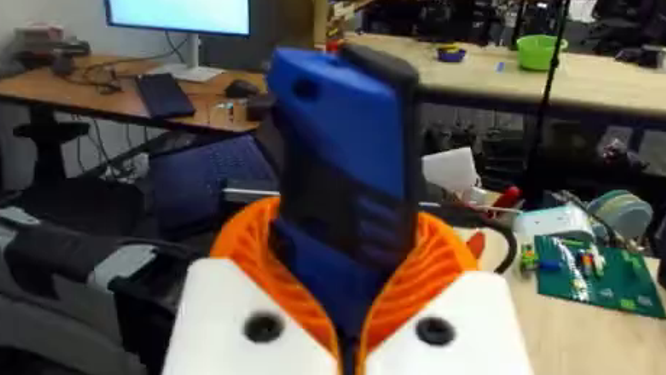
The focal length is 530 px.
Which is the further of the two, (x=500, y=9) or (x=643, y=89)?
(x=500, y=9)

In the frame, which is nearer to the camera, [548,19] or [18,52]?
[18,52]

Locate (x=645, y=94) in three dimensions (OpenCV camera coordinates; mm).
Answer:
(1248, -371, 2120)

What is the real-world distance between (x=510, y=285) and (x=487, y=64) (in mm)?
1967

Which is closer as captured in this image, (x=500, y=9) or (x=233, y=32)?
(x=233, y=32)

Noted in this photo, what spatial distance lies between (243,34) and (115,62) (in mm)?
641

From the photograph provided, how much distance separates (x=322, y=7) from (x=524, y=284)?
198.2 centimetres

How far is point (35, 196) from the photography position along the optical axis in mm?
1867

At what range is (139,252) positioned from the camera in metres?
0.420

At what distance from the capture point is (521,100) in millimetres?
2085

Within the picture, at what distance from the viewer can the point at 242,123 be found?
63.50 inches

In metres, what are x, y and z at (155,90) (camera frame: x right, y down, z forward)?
(-0.614, -0.336, 1.832)

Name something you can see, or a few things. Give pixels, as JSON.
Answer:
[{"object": "screwdriver", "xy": [340, 181]}]

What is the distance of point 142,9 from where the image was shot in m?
2.001

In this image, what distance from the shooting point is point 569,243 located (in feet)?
2.713

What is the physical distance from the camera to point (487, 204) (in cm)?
110.9

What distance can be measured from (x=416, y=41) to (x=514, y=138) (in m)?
0.797

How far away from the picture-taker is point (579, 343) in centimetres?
64.3
